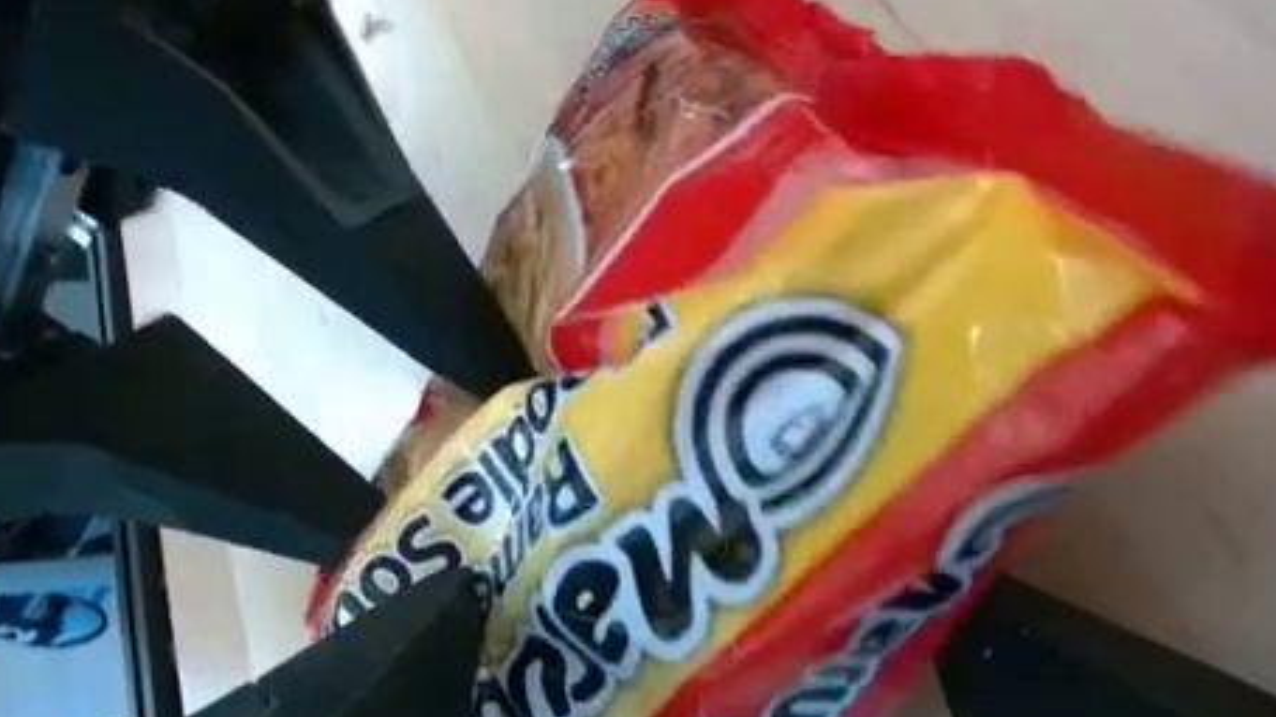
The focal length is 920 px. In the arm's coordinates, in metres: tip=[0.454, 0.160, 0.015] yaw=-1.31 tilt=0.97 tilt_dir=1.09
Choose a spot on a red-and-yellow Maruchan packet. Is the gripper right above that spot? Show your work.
Red-and-yellow Maruchan packet: pixel (875, 285)
Spot straight below the gripper: (719, 607)
Error right in the image ≈ 0.036 m
Error up in the image ≈ 0.023 m
Image right, in the arm's axes = (cos(yaw), sin(yaw)) = (cos(-1.31), sin(-1.31)) = (0.258, -0.966)
Image up, in the arm's axes = (-sin(yaw), cos(yaw)) = (0.966, 0.258)
Move = error right × image right + error up × image up = 0.036 × (0.258, -0.966) + 0.023 × (0.966, 0.258) = (0.032, -0.029) m
New position = tip + move = (0.454, 0.160) + (0.032, -0.029) = (0.486, 0.131) m
Distance to move = √(0.032² + (-0.029)²) = 0.043 m
Lined up (within 0.02 m)? 0.043 ≥ 0.02, so no
